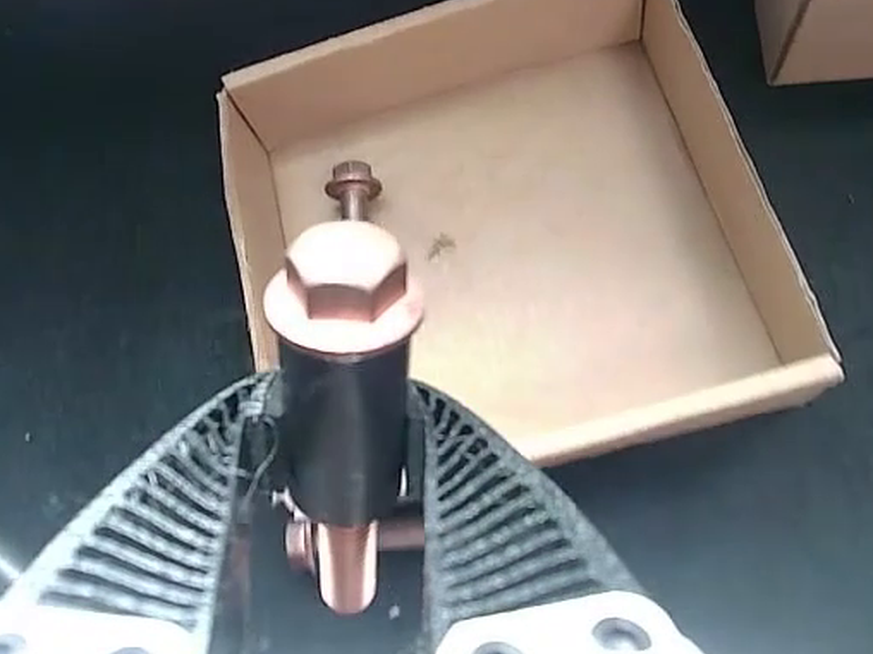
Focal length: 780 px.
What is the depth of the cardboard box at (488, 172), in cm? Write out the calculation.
Real span ~ 15.4 cm
Edge pixels: (436, 5), (578, 457)
Apparent span = sqrt((578 - 436)**2 + (457 - 5)**2) = 474 px
Distance from the camera = focal length * real span / apparent span = 780 * 15.4 / 474 = 25.3 cm
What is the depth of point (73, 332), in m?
0.305
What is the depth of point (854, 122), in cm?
26.3
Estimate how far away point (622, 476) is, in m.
0.246
